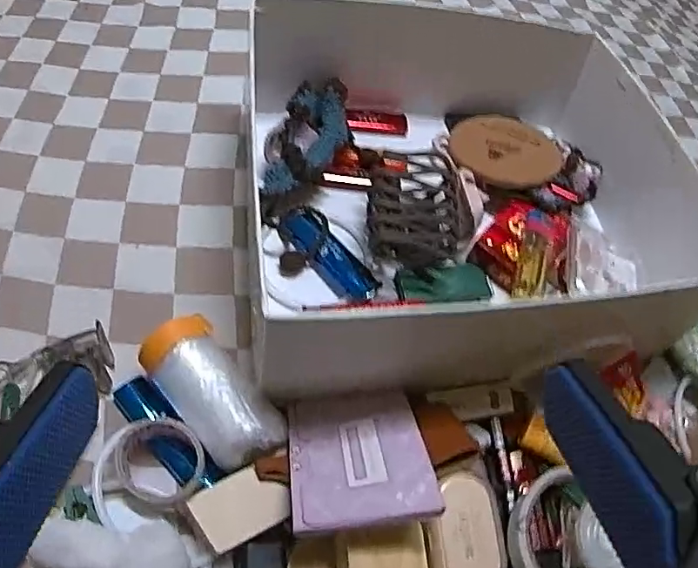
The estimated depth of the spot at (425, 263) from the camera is 35.2 cm.
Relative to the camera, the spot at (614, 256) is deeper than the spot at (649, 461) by 29.7 cm.
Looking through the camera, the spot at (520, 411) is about 32.0 cm away.
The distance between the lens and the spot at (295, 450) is 26.2 cm.
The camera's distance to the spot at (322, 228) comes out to 36.1 cm.
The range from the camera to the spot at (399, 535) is 24.1 cm.
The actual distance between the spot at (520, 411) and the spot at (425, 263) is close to 11.6 cm.
